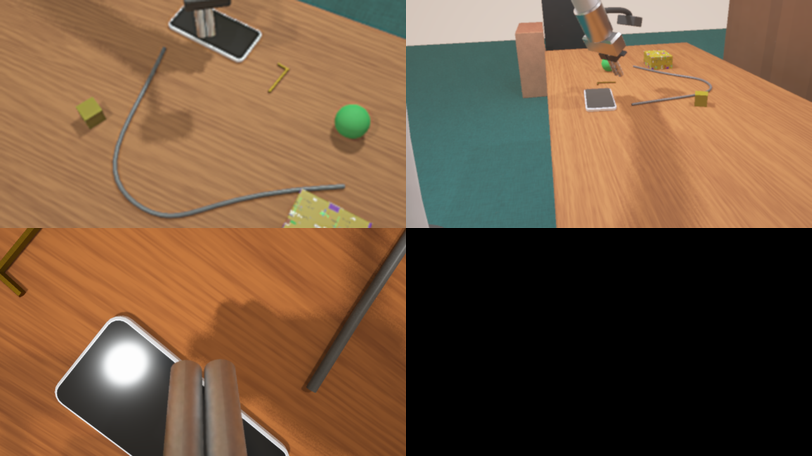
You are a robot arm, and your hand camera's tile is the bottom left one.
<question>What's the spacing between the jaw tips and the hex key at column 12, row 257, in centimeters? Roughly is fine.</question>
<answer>13 cm</answer>
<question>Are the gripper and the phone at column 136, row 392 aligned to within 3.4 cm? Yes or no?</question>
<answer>no</answer>
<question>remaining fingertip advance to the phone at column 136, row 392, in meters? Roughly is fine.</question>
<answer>0.03 m</answer>
